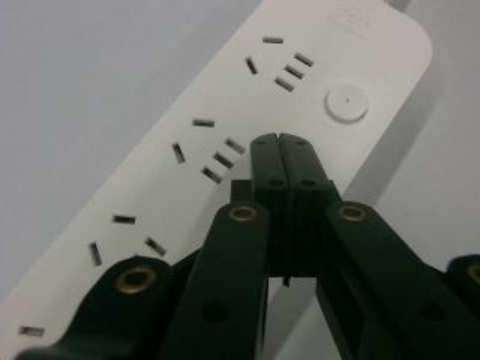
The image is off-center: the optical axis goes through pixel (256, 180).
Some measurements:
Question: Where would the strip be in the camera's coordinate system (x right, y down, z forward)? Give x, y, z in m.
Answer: (-0.006, -0.013, 0.114)

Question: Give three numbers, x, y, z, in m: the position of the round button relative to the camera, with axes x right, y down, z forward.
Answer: (0.031, -0.026, 0.114)

